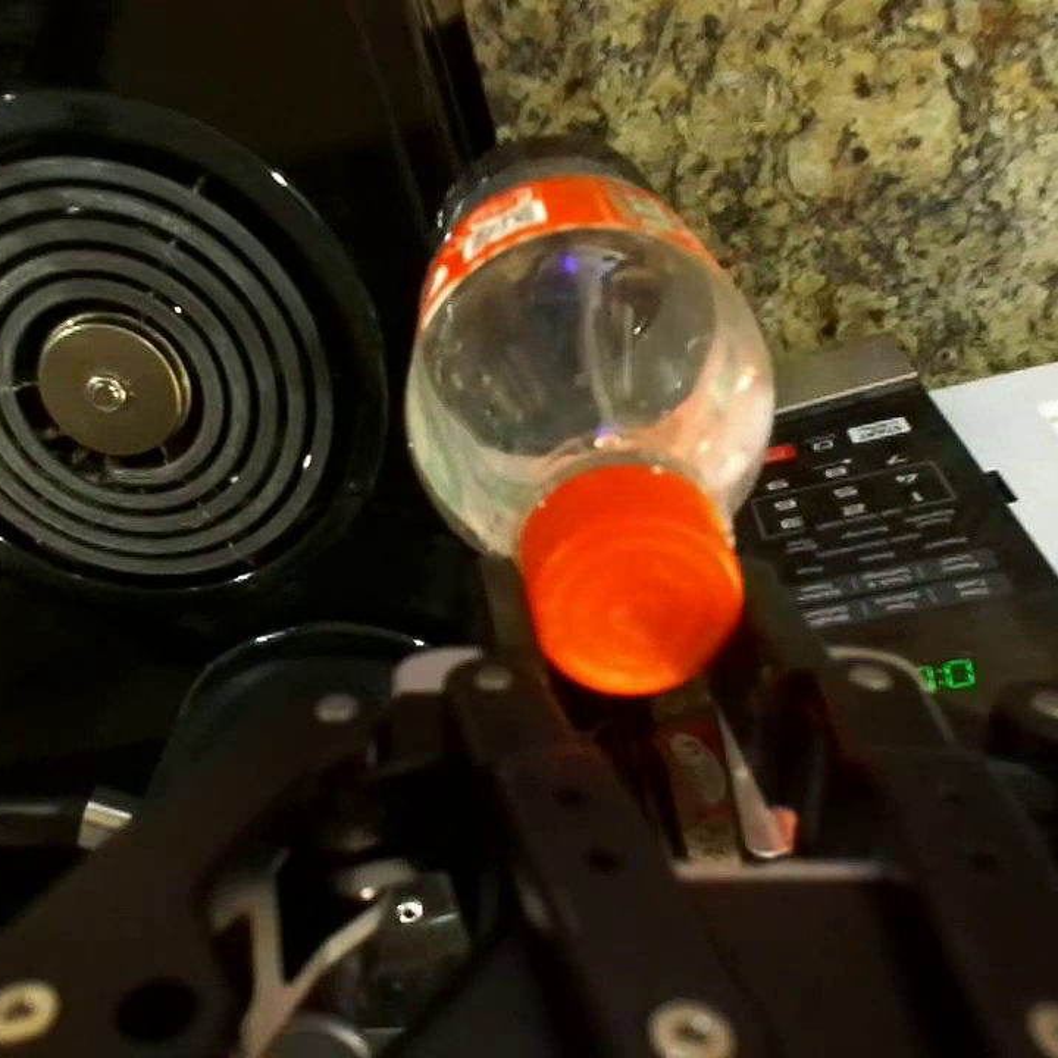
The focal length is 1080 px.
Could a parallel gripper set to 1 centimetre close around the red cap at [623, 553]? no
